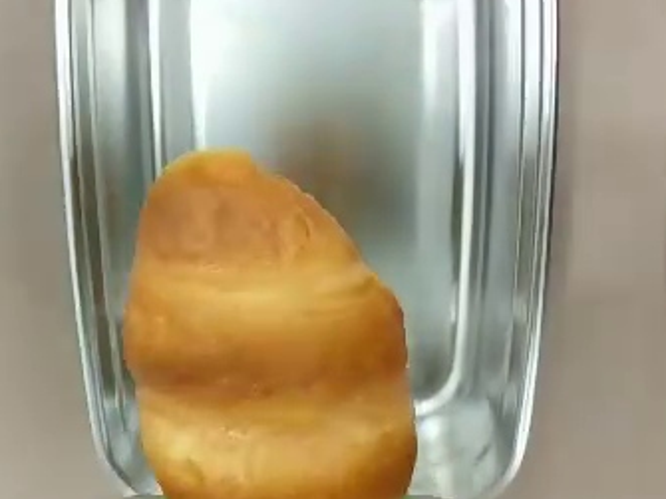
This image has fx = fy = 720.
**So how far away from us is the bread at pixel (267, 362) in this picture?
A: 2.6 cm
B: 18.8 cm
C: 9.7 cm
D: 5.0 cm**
C

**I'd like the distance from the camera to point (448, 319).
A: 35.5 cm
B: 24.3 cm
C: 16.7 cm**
B

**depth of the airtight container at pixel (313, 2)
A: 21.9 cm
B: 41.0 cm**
A

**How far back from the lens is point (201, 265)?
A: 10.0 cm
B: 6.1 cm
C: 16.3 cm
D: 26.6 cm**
A

